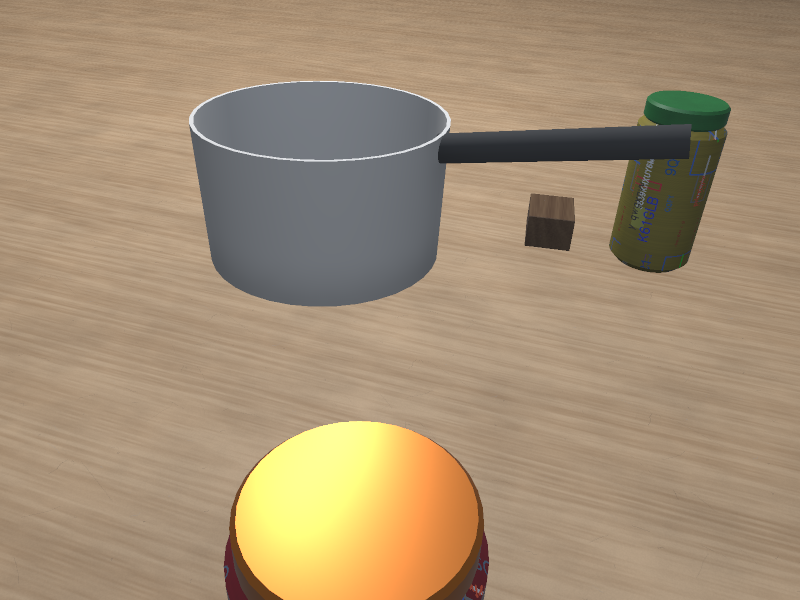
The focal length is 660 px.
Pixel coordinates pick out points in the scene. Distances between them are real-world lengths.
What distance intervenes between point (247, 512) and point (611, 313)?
0.36m

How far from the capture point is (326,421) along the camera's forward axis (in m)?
0.39

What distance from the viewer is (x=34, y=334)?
0.45 meters

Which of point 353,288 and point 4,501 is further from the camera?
point 353,288

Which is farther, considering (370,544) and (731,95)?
(731,95)

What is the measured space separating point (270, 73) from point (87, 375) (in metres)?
0.76

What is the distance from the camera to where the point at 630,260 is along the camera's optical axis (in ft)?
1.81

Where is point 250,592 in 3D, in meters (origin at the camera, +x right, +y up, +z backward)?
(-0.043, -0.085, -0.191)

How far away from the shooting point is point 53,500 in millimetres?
335

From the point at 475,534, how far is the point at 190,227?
46.6 centimetres

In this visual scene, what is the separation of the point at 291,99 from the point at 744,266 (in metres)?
0.42

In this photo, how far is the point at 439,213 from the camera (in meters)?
0.53

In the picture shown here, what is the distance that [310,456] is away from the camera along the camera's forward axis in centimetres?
22.8

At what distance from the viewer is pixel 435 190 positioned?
50.1cm

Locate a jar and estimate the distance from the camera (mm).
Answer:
(669, 185), 508 mm

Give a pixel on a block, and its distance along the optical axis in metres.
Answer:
(550, 222), 0.571 metres

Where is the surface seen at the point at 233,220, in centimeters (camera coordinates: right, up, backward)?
(-12.0, 5.7, -47.4)

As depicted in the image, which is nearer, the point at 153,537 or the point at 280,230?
the point at 153,537

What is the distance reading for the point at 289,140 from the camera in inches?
24.10
